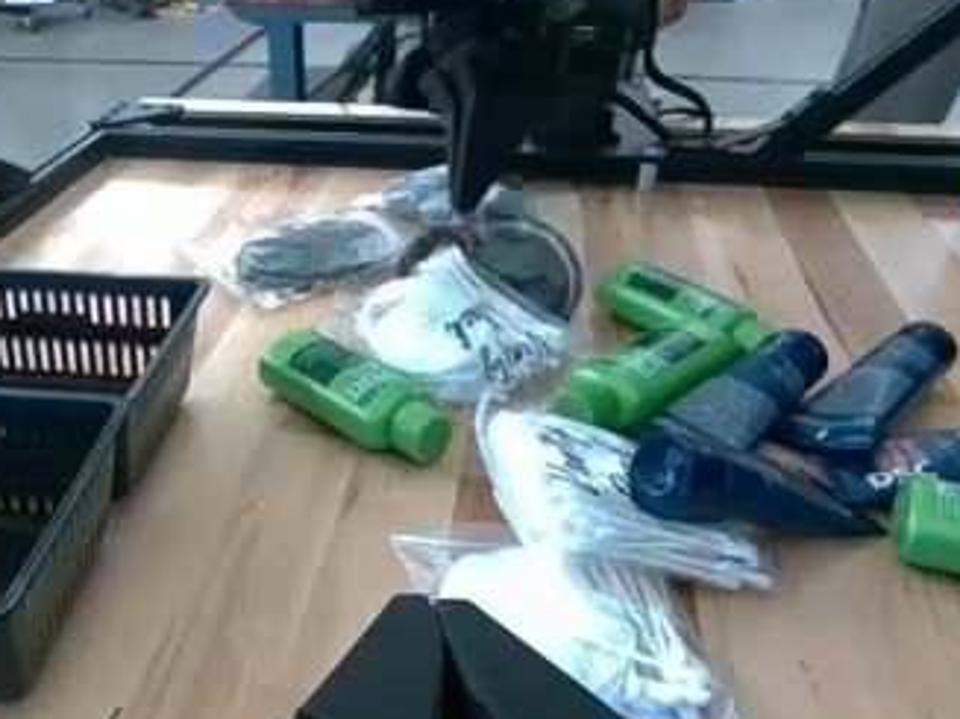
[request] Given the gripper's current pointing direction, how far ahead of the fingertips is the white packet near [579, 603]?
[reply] 17.8 cm
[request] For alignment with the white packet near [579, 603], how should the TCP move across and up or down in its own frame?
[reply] Right: 6.6 cm, down: 8.2 cm
